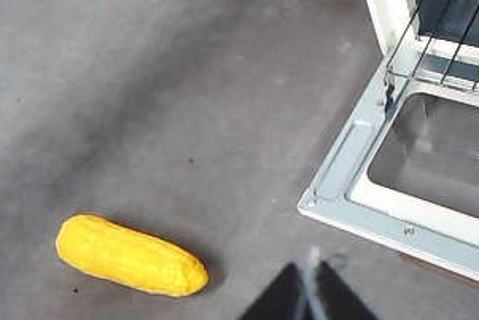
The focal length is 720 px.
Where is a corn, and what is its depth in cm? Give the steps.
Location: (101, 247)
Edges: (123, 284), (141, 233)
Apparent size = √((141 - 123)² + (284 - 233)²) = 54 px
True size ≈ 4.0 cm
Depth = focal length × true size / apparent size = 720 × 4.0 / 54 = 53.3 cm
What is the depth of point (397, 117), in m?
0.564
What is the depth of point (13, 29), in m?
0.772
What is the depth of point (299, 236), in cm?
55.6
